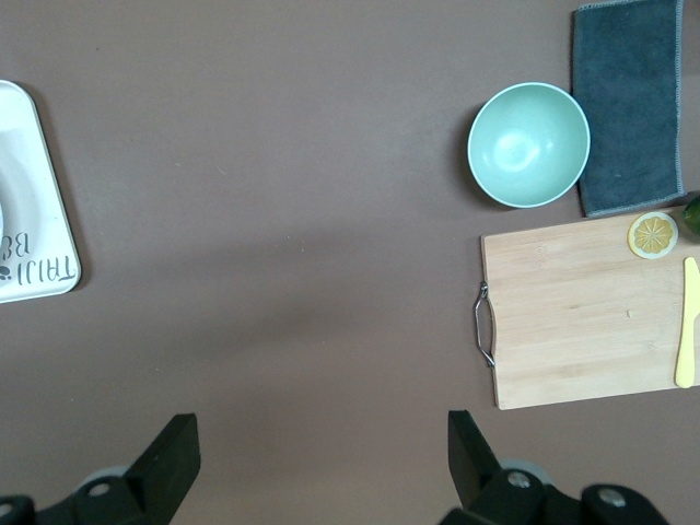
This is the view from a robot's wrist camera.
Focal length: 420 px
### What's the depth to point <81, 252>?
The camera is 54.8 centimetres from point <81, 252>.

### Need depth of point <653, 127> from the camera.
Maybe 50.1 centimetres.

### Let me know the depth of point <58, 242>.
Depth: 54.3 centimetres.

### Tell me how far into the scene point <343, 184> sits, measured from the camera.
Somewhere near 52.5 centimetres.

